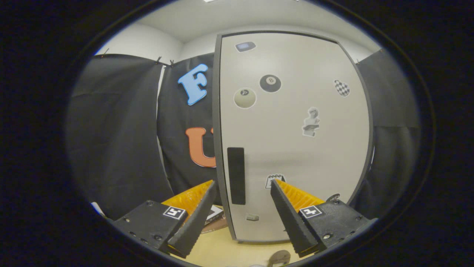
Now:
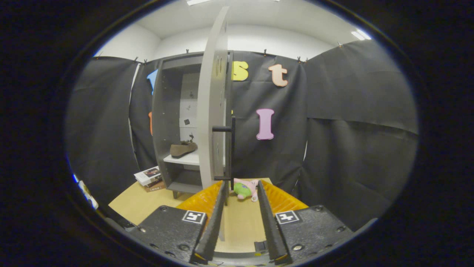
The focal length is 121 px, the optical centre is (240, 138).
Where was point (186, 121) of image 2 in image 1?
hidden
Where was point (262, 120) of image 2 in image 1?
hidden
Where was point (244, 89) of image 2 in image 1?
hidden
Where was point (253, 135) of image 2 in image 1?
hidden
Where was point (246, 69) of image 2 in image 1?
hidden
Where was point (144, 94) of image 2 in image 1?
[177, 104]
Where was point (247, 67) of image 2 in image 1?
hidden
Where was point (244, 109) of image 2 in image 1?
hidden
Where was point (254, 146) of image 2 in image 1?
hidden
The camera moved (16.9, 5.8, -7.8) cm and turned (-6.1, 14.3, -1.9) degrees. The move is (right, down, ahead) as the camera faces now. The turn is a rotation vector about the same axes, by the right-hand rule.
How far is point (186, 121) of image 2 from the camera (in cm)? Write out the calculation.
Match in image 1: hidden, so can't triangulate
Depth by eye ≈ 76.3 cm
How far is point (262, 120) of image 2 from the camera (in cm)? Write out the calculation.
Match in image 1: hidden, so can't triangulate
Depth by eye ≈ 103.9 cm
